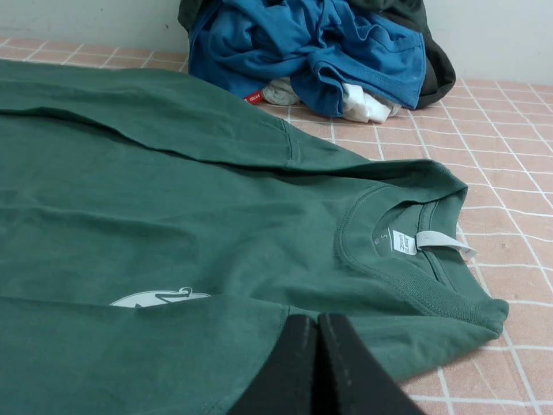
The actual distance between the spot at pixel column 170, row 263 and the spot at pixel column 116, row 295 is close to 4 cm.
The additional distance from the camera to the spot at pixel column 229, row 106, beyond the spot at pixel column 213, row 328, is 21 cm.
The Euclidean distance from the spot at pixel column 14, row 154 to the spot at pixel column 205, row 174 measures 16 cm.
A string stretched from the spot at pixel column 326, row 133 to the spot at pixel column 213, row 328 would measure 31 cm.
In this image, the depth of the spot at pixel column 170, row 263 is roughly 35 cm.
